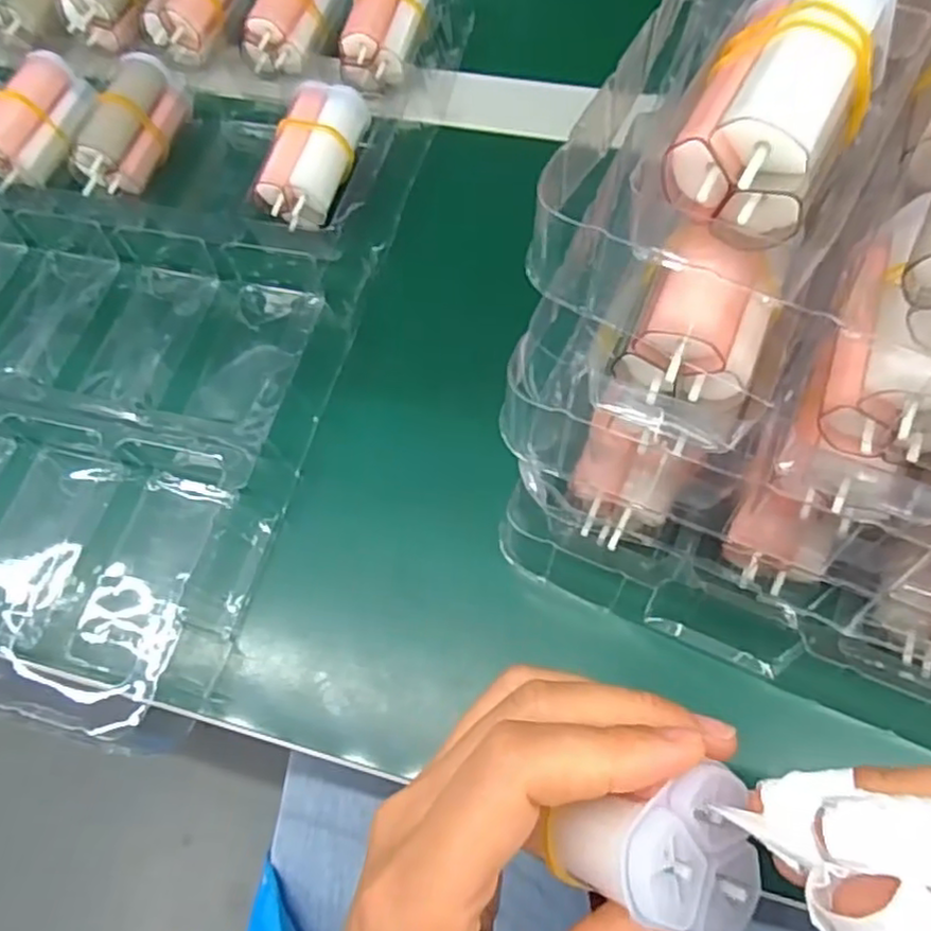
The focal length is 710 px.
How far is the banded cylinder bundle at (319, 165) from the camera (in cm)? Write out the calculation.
Edge pixels: (347, 86), (290, 230)
Actual span ≈ 7.1 cm
Span in pixels = √((347 - 290)² + (230 - 86)²) = 155 px
Depth = focal length × actual span / span in pixels = 710 × 7.1 / 155 = 32.5 cm
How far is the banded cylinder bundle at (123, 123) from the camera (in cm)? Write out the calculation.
Edge pixels: (161, 61), (86, 195)
Actual span ≈ 7.4 cm
Span in pixels = √((161 - 86)² + (195 - 61)²) = 154 px
Depth = focal length × actual span / span in pixels = 710 × 7.4 / 154 = 34.1 cm
